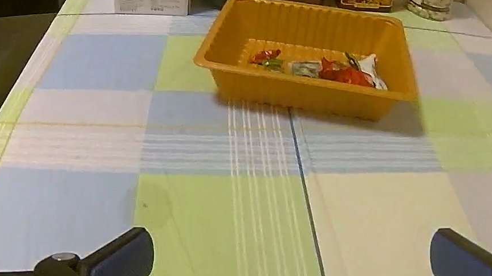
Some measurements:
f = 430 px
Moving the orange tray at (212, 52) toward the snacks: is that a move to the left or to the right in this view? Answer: Right
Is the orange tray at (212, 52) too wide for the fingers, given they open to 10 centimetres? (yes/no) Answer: Yes
